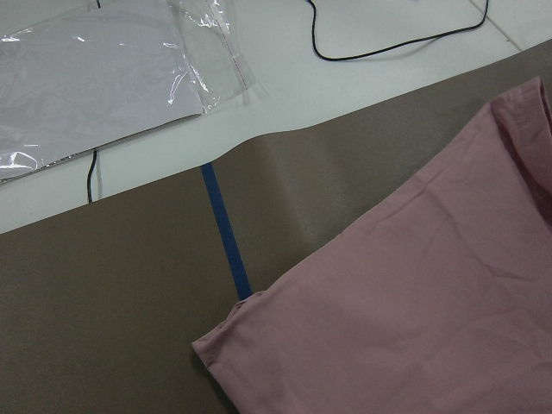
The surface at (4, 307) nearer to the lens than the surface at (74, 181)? yes
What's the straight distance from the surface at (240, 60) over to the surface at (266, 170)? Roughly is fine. 288 millimetres
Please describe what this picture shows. A pink fabric garment lies on a brown surface marked with a blue strip, while a clear plastic bag holding a pale flat sheet and a thin black cable lie on the white surface beyond.
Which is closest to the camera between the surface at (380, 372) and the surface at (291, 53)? the surface at (380, 372)
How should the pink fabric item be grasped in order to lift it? It should be pinched gently at an edge or corner and lifted slowly so that the soft fabric does not bunch up.
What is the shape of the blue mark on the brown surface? The blue mark is a narrow, straight strip.
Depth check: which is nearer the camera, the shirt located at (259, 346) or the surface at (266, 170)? the shirt located at (259, 346)
